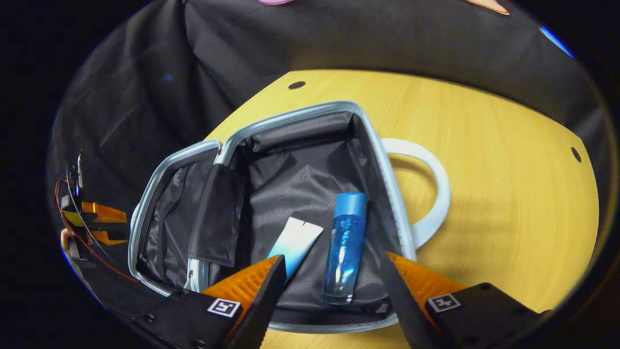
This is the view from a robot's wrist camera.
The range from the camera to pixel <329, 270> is 0.182 metres.
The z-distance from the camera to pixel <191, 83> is 0.594 metres.
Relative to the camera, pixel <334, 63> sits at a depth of 0.514 metres.
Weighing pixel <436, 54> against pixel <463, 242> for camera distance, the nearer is pixel <463, 242>.
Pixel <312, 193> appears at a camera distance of 0.261 metres.
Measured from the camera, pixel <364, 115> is 0.251 metres away.
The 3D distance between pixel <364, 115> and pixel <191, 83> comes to 0.757 metres.
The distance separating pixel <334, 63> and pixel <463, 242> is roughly 0.623 metres.
